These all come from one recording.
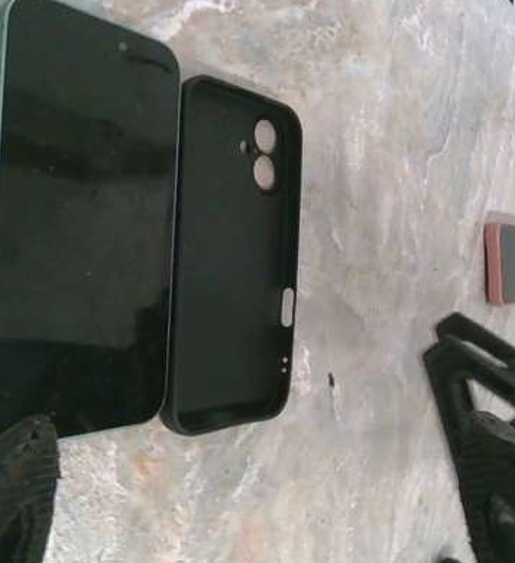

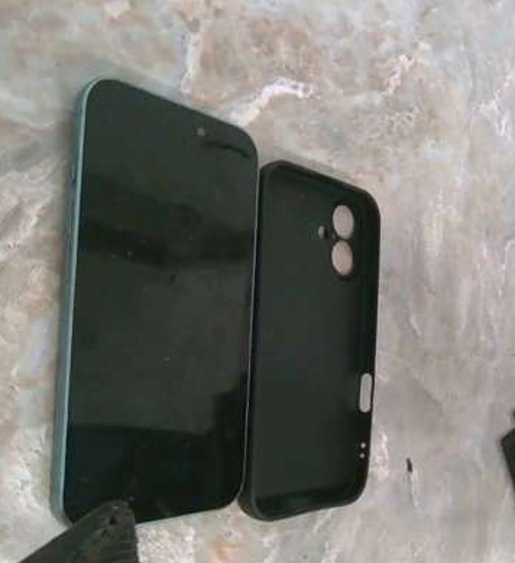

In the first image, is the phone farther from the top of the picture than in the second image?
no
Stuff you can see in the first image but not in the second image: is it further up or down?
down
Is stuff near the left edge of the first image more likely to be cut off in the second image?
no
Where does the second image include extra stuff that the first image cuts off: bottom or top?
top
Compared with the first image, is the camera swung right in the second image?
no
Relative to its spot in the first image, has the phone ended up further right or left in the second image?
right
